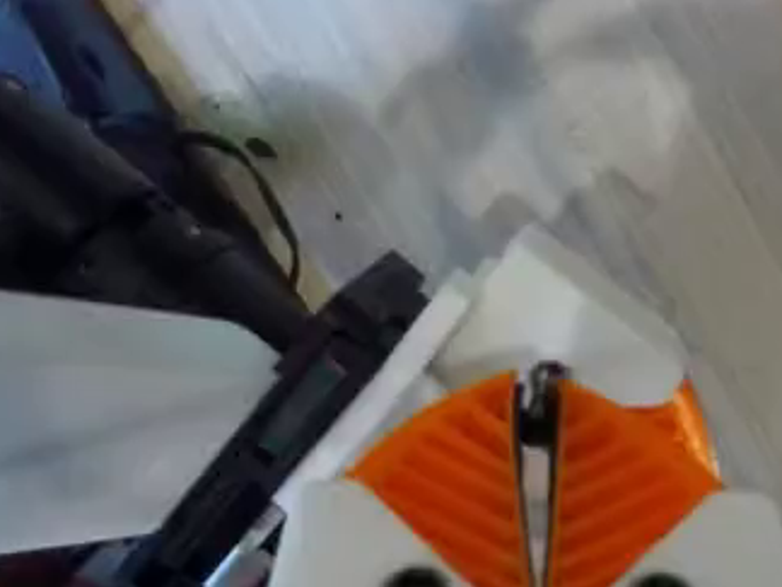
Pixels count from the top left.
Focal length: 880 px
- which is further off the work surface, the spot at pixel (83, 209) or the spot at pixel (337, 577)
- the spot at pixel (337, 577)
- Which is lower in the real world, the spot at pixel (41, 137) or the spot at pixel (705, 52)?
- the spot at pixel (705, 52)
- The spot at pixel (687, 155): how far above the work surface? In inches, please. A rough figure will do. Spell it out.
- zero inches
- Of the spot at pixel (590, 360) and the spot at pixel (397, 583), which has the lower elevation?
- the spot at pixel (590, 360)
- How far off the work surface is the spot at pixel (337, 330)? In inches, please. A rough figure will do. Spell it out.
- seven inches
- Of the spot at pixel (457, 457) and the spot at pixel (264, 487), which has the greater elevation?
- the spot at pixel (457, 457)
